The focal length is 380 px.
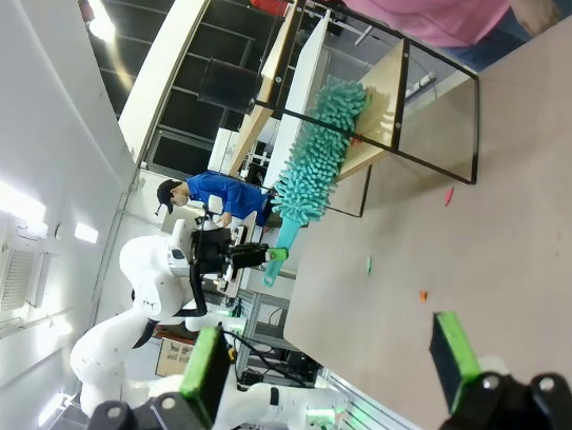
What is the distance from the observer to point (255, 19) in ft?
18.519

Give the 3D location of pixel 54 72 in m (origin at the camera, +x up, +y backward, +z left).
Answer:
(1.034, -2.282, 1.656)

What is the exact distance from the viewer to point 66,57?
2361 millimetres

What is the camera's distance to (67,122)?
290.6 centimetres

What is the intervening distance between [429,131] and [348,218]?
35.5cm

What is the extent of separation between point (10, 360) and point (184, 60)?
15.607 feet

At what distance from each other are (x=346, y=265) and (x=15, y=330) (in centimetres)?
343.5

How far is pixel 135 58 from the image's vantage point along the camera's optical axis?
5266 millimetres

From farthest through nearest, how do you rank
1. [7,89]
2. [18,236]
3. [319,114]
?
[18,236] → [7,89] → [319,114]

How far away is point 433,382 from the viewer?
0.498m

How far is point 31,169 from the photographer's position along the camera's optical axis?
2545 millimetres

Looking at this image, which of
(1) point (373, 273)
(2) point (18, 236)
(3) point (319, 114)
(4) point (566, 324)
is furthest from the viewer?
(2) point (18, 236)

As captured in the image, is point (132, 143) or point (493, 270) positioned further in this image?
point (132, 143)

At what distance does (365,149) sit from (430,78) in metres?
1.811

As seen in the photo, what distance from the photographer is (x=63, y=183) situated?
129.19 inches

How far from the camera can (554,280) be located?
14.04 inches

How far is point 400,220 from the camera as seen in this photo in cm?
73.7

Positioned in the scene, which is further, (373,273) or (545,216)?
(373,273)

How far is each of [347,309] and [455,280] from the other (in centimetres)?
35.2

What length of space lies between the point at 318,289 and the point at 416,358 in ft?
1.643

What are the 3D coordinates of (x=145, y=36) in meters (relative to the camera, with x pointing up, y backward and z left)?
(2.809, -5.316, 2.179)

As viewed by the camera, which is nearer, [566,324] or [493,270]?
[566,324]

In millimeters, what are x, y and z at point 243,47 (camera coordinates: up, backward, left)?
(2617, -5621, 650)
